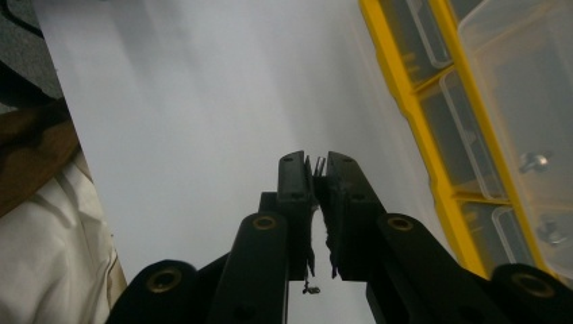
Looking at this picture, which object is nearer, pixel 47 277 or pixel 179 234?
pixel 179 234

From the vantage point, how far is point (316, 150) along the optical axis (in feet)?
1.11

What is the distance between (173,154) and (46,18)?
22.0cm

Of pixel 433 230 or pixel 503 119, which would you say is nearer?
pixel 503 119

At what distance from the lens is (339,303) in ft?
1.08

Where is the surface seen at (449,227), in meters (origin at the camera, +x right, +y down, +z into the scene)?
(0.180, 0.073, 0.321)

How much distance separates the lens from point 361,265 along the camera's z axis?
0.08 meters

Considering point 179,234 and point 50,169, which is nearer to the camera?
point 179,234

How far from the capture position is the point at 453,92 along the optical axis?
24.9 centimetres

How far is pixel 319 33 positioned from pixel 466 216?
0.860 ft

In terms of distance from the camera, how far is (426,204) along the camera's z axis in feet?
1.11

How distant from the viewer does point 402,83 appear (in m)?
0.32

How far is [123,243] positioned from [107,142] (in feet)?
0.38

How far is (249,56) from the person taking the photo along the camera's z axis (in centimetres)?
34.5

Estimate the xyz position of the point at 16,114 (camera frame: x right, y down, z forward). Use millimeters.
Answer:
(-393, -69, 427)

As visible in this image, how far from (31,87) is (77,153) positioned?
0.729 ft

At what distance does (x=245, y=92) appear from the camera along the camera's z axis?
0.34 metres
